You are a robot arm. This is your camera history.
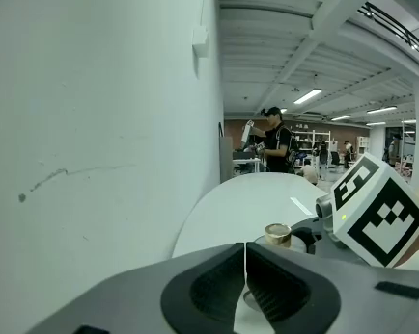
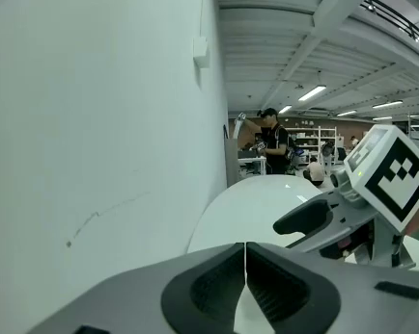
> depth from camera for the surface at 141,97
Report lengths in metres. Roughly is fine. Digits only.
0.2
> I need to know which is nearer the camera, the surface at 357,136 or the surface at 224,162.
surface at 224,162
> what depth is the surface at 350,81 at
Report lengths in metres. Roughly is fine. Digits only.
2.2
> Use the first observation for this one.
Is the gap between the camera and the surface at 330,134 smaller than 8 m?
Yes
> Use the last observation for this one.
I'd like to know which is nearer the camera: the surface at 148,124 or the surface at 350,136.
surface at 148,124
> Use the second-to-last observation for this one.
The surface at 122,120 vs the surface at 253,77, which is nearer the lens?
surface at 122,120
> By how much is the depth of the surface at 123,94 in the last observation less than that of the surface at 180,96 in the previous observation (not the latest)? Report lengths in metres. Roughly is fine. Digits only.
0.2
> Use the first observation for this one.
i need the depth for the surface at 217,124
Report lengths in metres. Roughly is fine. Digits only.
1.3
